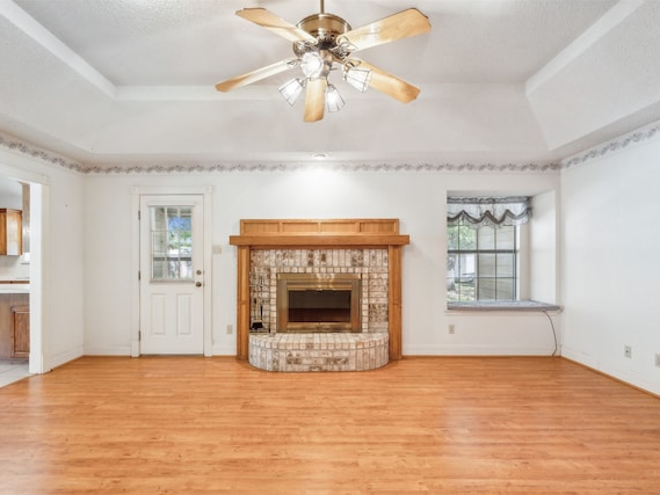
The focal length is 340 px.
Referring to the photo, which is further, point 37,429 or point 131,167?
point 131,167

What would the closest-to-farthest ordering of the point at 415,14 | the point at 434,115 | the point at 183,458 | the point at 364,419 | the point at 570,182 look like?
1. the point at 415,14
2. the point at 183,458
3. the point at 364,419
4. the point at 434,115
5. the point at 570,182

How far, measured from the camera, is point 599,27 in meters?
2.41

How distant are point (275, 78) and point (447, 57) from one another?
1.49 metres

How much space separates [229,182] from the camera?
13.6 ft

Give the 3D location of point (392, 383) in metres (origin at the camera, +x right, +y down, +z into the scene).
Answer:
(0.60, 1.32, 3.31)

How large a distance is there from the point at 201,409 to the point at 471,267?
3981mm

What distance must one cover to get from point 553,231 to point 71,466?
5054 millimetres

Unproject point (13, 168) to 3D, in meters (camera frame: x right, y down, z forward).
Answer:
(-3.03, -0.75, 3.18)

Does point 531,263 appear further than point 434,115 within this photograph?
Yes

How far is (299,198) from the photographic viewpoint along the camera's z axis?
13.6 feet

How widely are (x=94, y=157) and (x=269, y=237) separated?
7.01 ft

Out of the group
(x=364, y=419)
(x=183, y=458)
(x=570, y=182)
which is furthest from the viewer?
(x=570, y=182)

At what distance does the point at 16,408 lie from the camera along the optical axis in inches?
106

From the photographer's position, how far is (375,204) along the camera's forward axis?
417cm

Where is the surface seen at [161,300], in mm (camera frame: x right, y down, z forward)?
(-2069, 656, 4128)

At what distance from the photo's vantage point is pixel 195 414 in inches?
104

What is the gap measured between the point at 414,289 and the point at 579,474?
2.35 metres

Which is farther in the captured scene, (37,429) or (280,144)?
(280,144)

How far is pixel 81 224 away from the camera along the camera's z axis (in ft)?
13.5

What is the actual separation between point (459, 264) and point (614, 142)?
7.34 feet

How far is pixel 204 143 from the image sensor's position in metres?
3.62

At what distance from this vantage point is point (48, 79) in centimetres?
262
